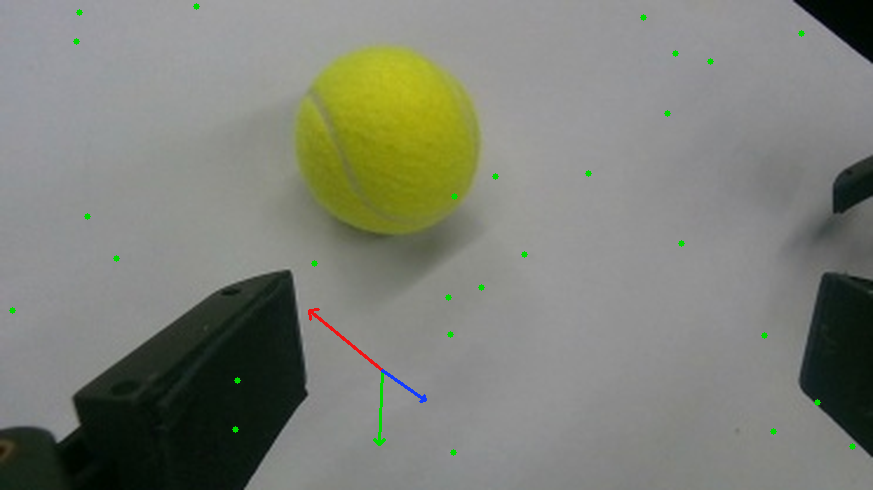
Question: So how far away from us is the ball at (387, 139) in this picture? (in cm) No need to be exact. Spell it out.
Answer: sixteen centimetres

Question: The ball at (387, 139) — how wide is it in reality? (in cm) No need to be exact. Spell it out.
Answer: six centimetres

